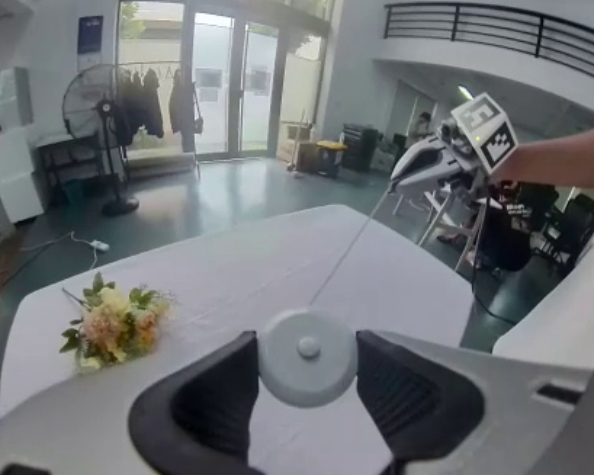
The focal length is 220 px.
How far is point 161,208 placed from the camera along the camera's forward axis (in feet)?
7.13

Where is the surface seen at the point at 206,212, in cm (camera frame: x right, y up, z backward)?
(-94.9, 25.5, -221.9)

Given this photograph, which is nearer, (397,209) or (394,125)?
(397,209)

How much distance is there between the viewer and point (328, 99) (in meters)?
3.98

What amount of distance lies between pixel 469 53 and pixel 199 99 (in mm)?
4711

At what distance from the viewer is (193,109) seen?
2681mm

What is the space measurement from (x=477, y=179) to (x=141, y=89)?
3.29 metres

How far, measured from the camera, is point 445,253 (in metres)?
2.12

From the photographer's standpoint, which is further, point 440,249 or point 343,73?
point 343,73

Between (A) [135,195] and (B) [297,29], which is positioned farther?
(B) [297,29]

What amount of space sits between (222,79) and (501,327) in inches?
181.08

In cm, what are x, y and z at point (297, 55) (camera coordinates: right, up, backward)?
(-3.1, 335.2, -332.7)

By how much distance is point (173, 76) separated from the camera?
2.27m

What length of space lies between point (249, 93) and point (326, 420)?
4.17 m

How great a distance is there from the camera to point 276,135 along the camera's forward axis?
4.02 meters

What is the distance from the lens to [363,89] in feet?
14.06

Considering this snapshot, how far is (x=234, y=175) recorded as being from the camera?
10.471ft

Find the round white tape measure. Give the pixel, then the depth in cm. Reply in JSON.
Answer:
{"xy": [305, 352], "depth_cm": 9.0}
